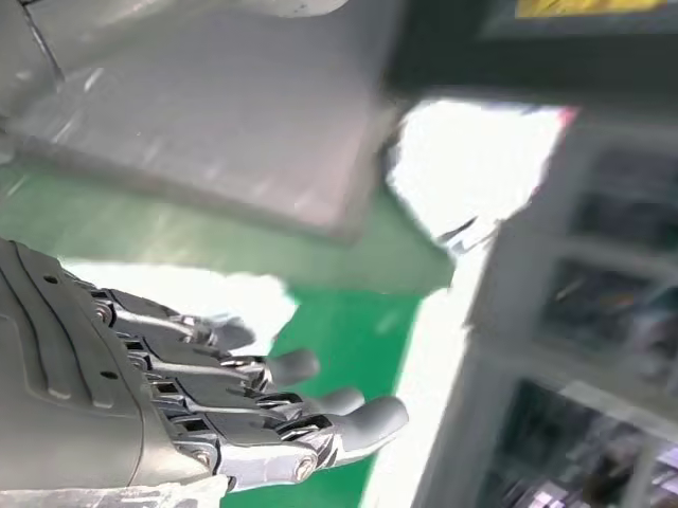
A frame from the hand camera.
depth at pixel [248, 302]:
43.8 cm
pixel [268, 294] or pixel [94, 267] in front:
pixel [94, 267]
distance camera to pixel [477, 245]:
67.0 cm
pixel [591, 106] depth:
34.1 cm
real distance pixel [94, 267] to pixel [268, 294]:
18.0 cm
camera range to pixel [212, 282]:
39.5 cm
